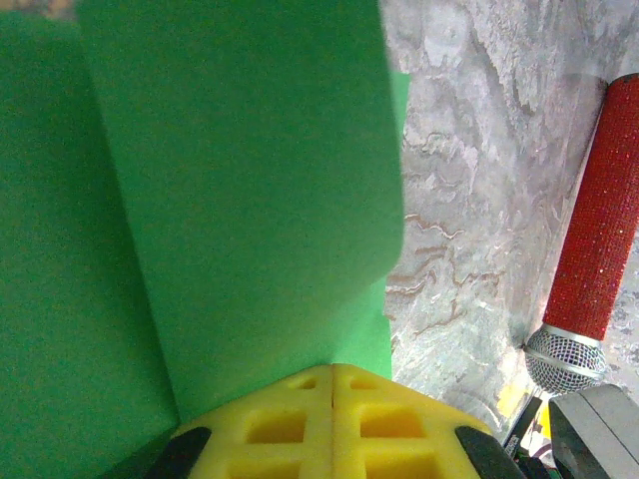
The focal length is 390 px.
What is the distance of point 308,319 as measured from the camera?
0.082 meters

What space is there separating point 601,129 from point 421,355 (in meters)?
0.244

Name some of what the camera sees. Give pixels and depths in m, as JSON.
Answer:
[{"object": "paper", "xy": [251, 200], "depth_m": 0.064}]

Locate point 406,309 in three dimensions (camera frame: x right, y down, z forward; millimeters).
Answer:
(26, 22, 122)

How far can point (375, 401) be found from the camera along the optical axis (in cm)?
7.1

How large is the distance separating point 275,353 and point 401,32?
7.3 centimetres

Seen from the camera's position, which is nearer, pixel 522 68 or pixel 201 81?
pixel 201 81

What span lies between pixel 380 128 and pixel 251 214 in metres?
0.039

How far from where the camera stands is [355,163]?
8.2cm

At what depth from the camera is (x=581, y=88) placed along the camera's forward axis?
0.226m

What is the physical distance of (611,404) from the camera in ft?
0.420

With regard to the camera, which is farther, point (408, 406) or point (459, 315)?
point (459, 315)

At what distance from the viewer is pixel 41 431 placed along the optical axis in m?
0.049

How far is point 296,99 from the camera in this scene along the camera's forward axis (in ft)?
0.218

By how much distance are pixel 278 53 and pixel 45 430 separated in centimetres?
6.2

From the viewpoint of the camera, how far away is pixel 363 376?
0.270 feet

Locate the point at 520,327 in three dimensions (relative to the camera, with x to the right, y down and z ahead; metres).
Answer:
(0.134, 0.060, 0.265)

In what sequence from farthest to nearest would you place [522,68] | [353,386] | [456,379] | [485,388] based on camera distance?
[485,388] > [456,379] > [522,68] > [353,386]
